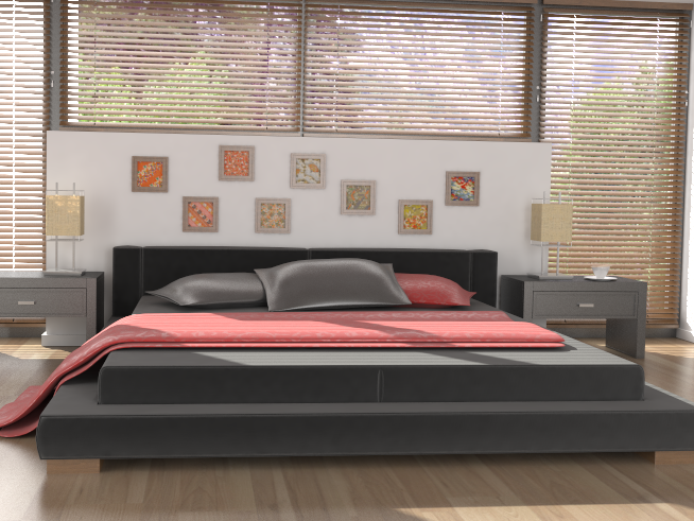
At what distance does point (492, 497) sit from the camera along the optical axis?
110 inches

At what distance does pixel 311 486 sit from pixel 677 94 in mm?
4174

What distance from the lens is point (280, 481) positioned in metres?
2.88

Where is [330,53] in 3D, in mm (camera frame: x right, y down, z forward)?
(-99, -1241, 5618)

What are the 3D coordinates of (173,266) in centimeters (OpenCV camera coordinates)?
(-95, 3, 510)

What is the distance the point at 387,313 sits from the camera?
4.21 m

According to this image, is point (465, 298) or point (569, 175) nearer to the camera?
point (465, 298)

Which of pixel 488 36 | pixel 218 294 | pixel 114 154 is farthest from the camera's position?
pixel 488 36

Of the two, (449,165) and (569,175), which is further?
(569,175)

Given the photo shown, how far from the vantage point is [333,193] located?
540 centimetres

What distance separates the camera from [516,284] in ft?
17.3

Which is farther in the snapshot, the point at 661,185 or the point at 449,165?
the point at 661,185

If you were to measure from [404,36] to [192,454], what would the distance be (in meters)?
3.53

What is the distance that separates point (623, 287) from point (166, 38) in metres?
2.98

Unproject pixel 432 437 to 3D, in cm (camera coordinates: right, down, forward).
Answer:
(27, 57, 303)

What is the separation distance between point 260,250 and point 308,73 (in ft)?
3.97

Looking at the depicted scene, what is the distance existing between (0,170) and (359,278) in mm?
2267

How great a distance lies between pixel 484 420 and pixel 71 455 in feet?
4.28

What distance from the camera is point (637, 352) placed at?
17.3 feet

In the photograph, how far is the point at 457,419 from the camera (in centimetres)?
305

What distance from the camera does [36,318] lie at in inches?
216

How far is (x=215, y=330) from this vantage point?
3491 millimetres

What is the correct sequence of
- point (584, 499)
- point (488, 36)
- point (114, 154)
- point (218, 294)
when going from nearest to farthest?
point (584, 499) < point (218, 294) < point (114, 154) < point (488, 36)
